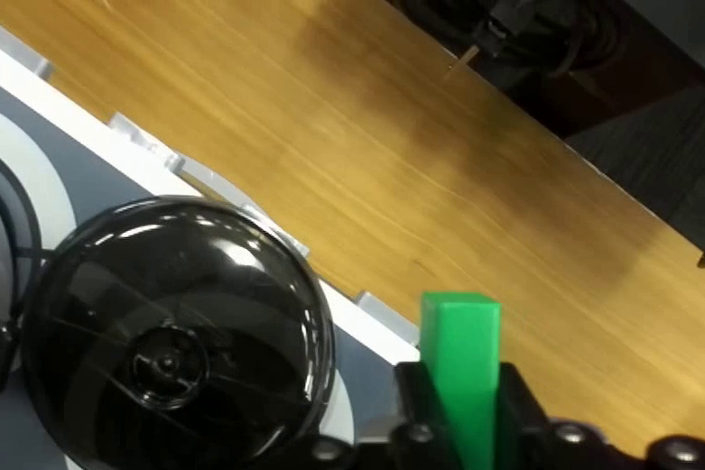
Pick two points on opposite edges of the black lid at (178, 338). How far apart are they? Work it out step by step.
Real span: about 12.0 cm
Edge pixels: (45, 427), (301, 257)
Span in pixels = sqrt((301 - 45)^2 + (427 - 257)^2) = 307 px
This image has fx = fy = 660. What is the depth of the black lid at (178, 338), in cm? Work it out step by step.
Distance = focal length * real span / span in pixels = 660 * 12.0 / 307 = 25.8 cm
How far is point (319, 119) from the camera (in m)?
0.752
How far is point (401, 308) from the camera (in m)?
0.788
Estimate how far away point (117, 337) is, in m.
0.251
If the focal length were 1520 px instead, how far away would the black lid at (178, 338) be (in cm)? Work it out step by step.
Distance = focal length * real span / span in pixels = 1520 * 12.0 / 307 = 59.4 cm
